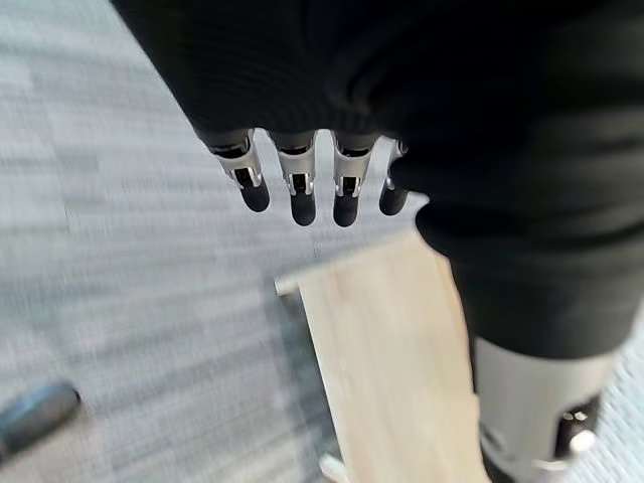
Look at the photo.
Camera distance of point <7, 454>, in cm? Digits only.

40.6

Between point <11, 457> and point <97, 188>, which is nearer the lens?

point <11, 457>

In this photo, does point <338, 230> lie less than 40 cm from the point the shot was taken from? Write 1 for yes and 0 for no.

0

Could you tell me how far apart point <338, 230> and point <358, 390> really are, in cm? Digits only.

40.8

how far away is point <358, 390> from the camera in this shot
(Unit: cm) Digits only.

51.4

For this image, determine the depth of point <56, 128>. (Unit: cm) Digits only.

50.3

Give me the depth of point <392, 374>. (Unit: cm) Digits only.

44.7

